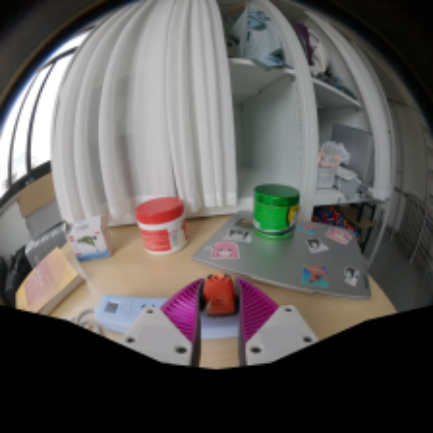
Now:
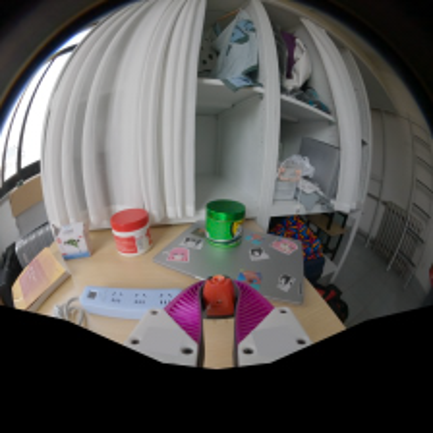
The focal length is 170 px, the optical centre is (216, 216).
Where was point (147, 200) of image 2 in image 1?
[181, 186]
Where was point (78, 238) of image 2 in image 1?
[94, 235]
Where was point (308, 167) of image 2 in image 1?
[344, 153]
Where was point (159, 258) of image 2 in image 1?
[200, 255]
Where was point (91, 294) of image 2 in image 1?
[111, 307]
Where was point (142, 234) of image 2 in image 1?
[176, 227]
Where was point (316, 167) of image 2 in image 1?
[351, 153]
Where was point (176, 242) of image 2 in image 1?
[220, 235]
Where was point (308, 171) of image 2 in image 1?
[344, 157]
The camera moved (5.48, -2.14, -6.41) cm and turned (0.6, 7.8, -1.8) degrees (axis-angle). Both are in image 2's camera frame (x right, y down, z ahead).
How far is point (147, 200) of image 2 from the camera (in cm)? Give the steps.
Same point in image 1: (181, 186)
Lens distortion: too large to triangulate
Depth by eye ≈ 39.7 cm
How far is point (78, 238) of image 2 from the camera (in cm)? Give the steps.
Same point in image 1: (94, 235)
Lens distortion: too large to triangulate
Depth by eye ≈ 30.4 cm
